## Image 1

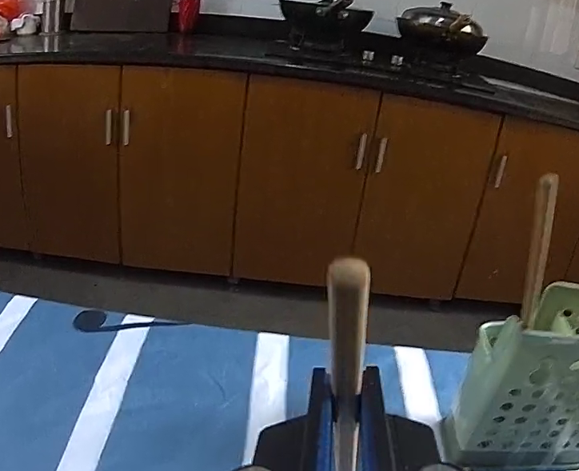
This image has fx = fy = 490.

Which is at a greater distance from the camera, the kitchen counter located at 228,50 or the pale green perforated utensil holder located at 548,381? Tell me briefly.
I think the kitchen counter.
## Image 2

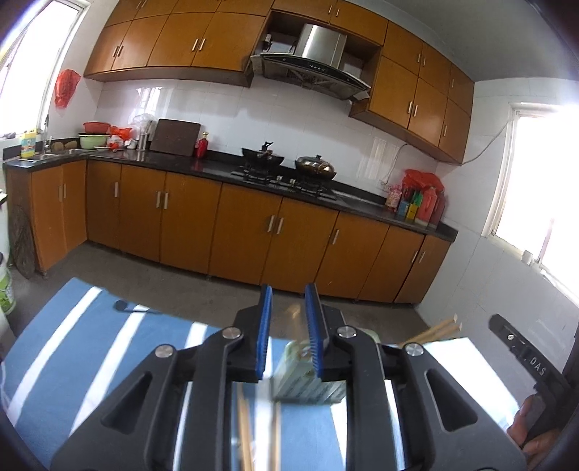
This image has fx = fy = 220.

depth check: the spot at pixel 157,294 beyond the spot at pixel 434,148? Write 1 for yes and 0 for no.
0
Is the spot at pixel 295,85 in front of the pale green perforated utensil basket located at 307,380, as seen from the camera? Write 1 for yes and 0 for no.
0
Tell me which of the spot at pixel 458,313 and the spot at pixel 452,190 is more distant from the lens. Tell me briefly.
The spot at pixel 452,190 is more distant.
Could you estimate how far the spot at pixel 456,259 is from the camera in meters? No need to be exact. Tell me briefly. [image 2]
The spot at pixel 456,259 sits about 1.5 metres away.
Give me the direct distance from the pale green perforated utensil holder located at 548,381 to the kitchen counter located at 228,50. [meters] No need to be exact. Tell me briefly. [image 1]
Best guess: 1.3 metres.
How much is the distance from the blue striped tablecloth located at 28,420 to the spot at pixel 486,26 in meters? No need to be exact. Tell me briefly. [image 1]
1.9 metres or so.
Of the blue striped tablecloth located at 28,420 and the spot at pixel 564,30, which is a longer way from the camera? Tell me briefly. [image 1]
The spot at pixel 564,30.
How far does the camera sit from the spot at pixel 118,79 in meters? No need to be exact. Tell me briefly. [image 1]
1.3 metres, roughly.
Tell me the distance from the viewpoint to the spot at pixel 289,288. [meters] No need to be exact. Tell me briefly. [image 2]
The depth is 1.6 metres.
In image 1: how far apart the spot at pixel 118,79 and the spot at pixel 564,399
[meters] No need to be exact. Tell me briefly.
It comes to 1.3 metres.
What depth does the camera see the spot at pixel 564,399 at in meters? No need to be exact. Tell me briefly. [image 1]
Around 0.3 metres.
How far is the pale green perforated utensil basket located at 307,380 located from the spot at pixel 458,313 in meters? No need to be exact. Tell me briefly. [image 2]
It's about 1.7 metres.
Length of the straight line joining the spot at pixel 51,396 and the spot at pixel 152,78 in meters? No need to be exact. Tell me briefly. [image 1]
I'd say 1.1 metres.
